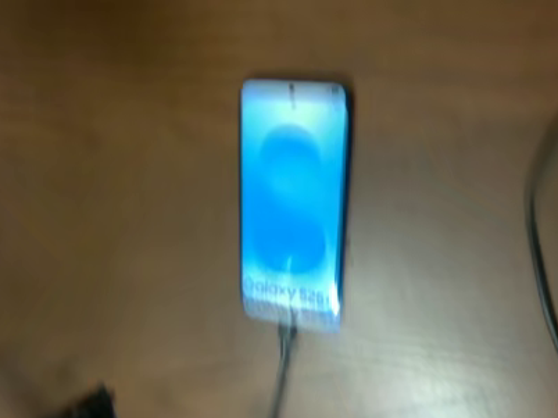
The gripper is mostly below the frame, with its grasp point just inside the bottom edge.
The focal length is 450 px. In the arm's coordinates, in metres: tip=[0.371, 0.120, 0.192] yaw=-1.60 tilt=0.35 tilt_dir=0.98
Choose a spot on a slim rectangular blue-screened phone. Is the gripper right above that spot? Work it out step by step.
Slim rectangular blue-screened phone: pixel (296, 113)
Where the gripper would land: (425, 231)
Gap right in the picture ≈ -0.080 m
Gap up in the picture ≈ 0.071 m
Picture right, in the arm's axes = (cos(yaw), sin(yaw)) = (cos(-1.60), sin(-1.60)) = (-0.029, -1.000)
Picture up, in the arm's axes = (-sin(yaw), cos(yaw)) = (1.000, -0.029)
Move = gap right * picture right + gap up * picture up = -0.080 * (-0.029, -1.000) + 0.071 * (1.000, -0.029) = (0.073, 0.078) m
New position = tip + move = (0.371, 0.120) + (0.073, 0.078) = (0.444, 0.198) m
Length of the move = sqrt(0.073^2 + 0.078^2) = 0.107 m
Lined up (within 0.02 m)? 0.107 >= 0.02, so no
